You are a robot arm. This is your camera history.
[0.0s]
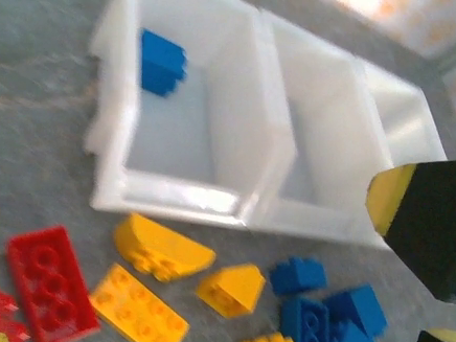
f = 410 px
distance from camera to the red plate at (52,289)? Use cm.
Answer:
approx. 22 centimetres
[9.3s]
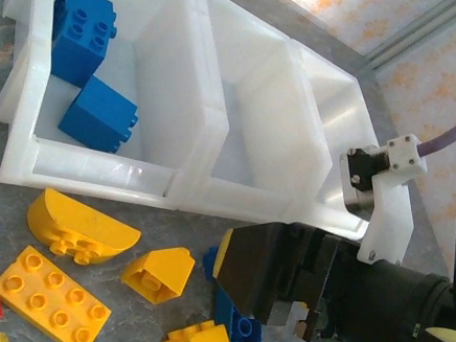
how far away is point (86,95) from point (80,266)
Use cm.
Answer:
approx. 11 centimetres
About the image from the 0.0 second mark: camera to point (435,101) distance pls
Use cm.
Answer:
approx. 72 centimetres
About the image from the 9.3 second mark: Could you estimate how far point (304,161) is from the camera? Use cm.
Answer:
approx. 36 centimetres
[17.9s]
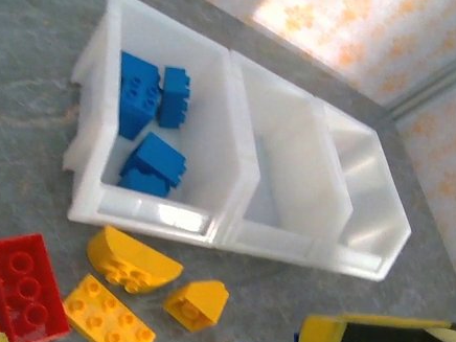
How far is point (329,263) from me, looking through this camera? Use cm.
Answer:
approx. 41 centimetres
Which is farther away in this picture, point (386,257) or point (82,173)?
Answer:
point (386,257)
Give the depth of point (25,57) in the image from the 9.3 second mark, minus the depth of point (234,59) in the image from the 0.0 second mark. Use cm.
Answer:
-15 centimetres
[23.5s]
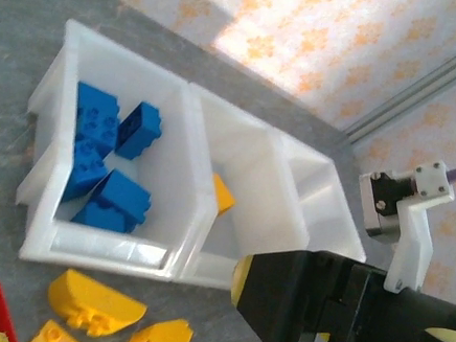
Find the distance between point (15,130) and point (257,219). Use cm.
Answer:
approx. 25 centimetres
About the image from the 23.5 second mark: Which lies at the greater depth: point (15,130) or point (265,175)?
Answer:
point (265,175)
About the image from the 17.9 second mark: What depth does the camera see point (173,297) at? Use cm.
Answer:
approx. 30 centimetres
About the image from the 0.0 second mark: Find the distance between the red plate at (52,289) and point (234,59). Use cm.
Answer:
approx. 23 centimetres
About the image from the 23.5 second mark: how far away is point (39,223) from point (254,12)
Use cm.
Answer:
approx. 50 centimetres
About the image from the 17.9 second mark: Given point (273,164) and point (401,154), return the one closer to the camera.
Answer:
point (273,164)
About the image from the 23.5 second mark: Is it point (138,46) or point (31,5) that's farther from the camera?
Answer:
point (138,46)
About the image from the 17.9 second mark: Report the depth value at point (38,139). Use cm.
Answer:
approx. 31 centimetres
